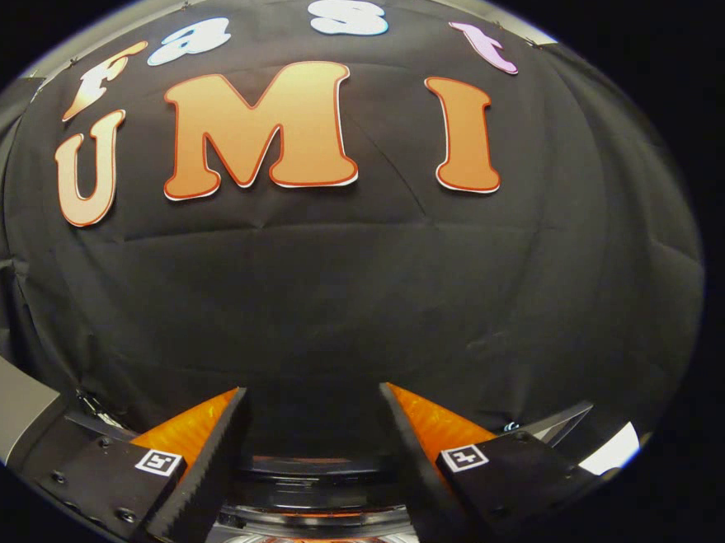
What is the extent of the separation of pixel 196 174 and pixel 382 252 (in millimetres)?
407

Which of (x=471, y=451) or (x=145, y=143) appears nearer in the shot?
(x=471, y=451)

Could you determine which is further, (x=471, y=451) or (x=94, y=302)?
(x=94, y=302)

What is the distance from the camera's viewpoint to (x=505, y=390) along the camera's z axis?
0.743 metres

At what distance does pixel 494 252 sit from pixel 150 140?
2.657ft

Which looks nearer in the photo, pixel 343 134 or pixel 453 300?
pixel 343 134

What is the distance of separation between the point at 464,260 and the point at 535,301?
0.301 m

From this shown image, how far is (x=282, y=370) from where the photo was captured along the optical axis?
57.2 cm

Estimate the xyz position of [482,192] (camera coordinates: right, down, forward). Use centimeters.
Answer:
(26.7, -19.5, 51.2)

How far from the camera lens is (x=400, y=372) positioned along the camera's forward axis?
620 mm

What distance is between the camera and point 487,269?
0.568 metres

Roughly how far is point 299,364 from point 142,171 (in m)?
0.625

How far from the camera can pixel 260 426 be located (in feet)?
2.065

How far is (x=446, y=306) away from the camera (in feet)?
1.905

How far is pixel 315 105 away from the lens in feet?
1.325

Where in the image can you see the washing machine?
(318,509)

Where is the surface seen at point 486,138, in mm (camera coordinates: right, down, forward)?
(296, -341, 474)

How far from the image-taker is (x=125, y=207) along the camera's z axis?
391mm
